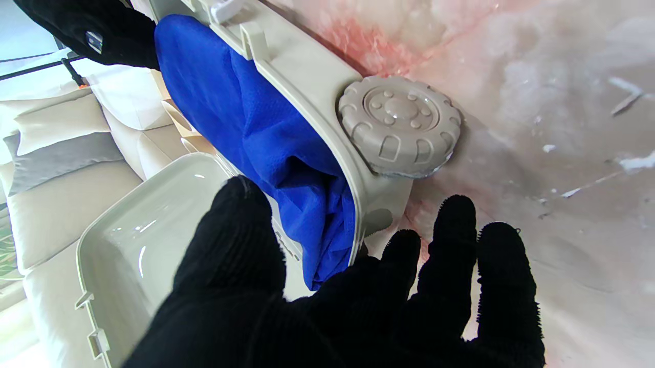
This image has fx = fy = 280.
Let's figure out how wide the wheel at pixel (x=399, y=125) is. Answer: Around 5.2 cm across.
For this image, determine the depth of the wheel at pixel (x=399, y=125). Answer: It's about 11.8 cm away.
